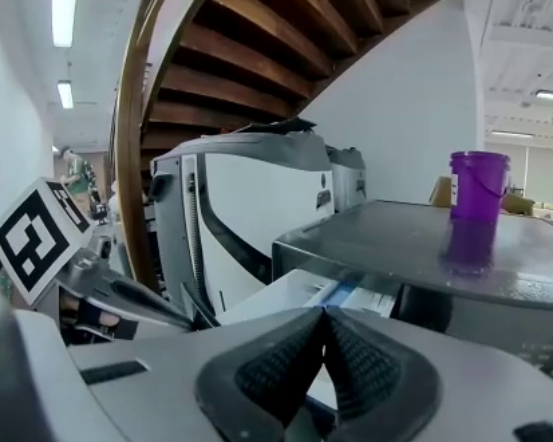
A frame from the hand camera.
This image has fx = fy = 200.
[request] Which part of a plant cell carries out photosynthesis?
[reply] The chloroplast
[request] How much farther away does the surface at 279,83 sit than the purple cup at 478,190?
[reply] roughly 103.9 centimetres
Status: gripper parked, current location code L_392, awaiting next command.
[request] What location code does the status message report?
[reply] L_392
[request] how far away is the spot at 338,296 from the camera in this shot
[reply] roughly 25.3 centimetres
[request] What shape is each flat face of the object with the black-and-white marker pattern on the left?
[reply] Square
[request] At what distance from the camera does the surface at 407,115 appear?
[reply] roughly 118.0 centimetres
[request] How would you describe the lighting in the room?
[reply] Bright indoor lighting from ceiling lights
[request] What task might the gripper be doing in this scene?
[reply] It may be getting ready to pick up the purple bucket, though it isn't holding anything yet.
